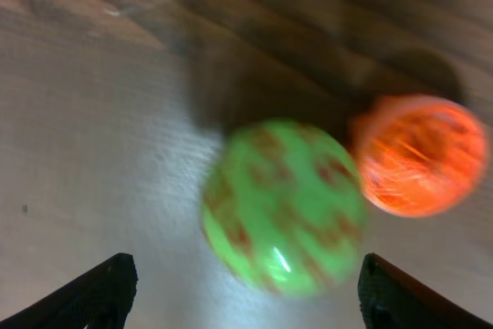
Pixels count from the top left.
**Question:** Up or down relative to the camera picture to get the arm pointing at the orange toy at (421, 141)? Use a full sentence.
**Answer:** In image space, the end effector points at the orange toy at (421, 141) after moving up.

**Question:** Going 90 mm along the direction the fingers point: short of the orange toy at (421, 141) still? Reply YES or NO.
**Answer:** NO

